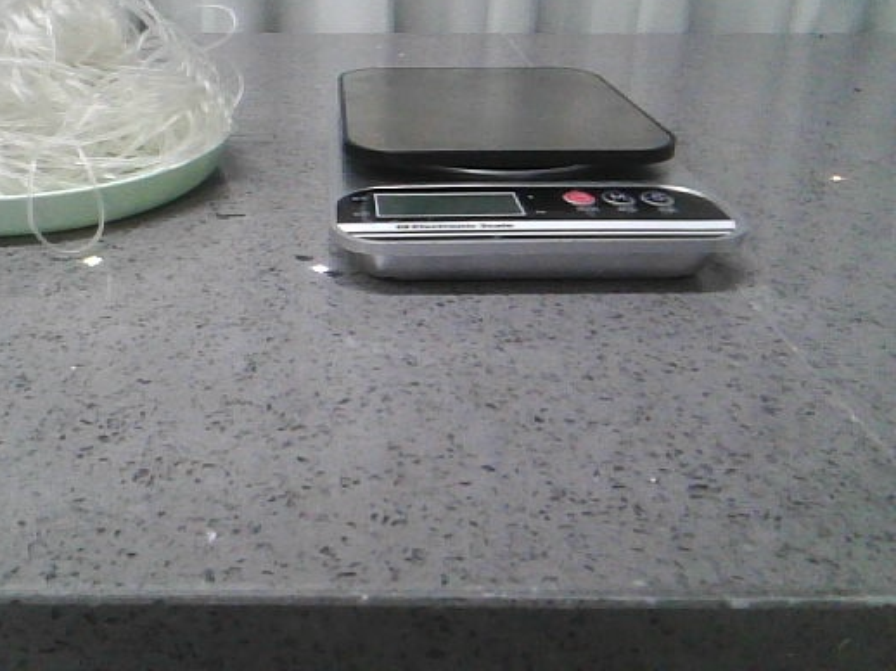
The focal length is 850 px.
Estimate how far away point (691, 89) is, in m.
0.84
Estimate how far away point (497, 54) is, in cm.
76.7
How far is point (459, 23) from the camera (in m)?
0.82
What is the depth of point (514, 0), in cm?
75.1
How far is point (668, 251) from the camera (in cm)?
28.9
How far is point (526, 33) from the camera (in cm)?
80.4
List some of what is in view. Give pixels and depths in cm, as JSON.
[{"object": "white translucent vermicelli bundle", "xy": [25, 80], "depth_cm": 34.3}, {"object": "silver black kitchen scale", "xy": [493, 173], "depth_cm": 34.3}]
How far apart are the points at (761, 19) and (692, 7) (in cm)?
7.0
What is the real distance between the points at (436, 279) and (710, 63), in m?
0.66
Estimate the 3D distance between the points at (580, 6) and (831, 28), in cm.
21.9
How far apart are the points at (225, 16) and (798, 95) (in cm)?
52.6
